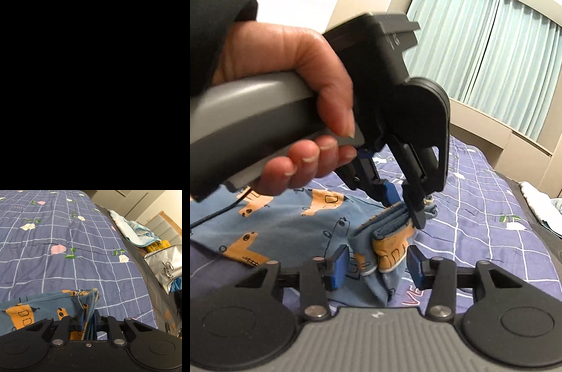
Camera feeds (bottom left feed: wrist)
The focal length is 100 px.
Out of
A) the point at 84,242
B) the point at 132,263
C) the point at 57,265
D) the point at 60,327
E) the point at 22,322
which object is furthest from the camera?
the point at 132,263

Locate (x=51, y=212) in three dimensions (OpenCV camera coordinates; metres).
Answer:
(-0.156, -0.273, 0.330)

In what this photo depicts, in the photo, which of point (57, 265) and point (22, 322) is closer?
point (22, 322)

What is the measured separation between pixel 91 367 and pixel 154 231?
5.620 feet

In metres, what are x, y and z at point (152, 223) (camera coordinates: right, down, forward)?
(0.940, -0.899, 1.246)

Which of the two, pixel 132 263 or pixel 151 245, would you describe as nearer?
pixel 132 263

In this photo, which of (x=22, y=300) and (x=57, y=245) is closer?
(x=22, y=300)

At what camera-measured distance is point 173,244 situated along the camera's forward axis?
1.019 m

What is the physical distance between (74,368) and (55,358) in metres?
0.012

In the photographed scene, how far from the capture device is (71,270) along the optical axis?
225 mm

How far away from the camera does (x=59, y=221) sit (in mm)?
313

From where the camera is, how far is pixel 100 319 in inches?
4.08

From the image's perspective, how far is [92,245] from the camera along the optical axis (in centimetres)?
34.1

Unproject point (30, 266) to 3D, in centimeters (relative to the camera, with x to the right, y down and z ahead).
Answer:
(-12.7, -3.3, 19.2)

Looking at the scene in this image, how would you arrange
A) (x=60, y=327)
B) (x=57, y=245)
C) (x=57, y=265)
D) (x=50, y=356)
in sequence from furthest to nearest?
(x=57, y=245)
(x=57, y=265)
(x=60, y=327)
(x=50, y=356)

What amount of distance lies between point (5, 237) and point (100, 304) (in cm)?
30.4

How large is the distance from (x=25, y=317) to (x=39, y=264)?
11.4 centimetres

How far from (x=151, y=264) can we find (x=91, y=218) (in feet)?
1.698

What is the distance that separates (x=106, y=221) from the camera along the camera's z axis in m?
0.492

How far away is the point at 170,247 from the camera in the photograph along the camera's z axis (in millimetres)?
550

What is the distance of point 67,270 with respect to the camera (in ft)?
0.714

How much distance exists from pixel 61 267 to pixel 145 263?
0.654 m

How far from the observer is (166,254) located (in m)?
0.573
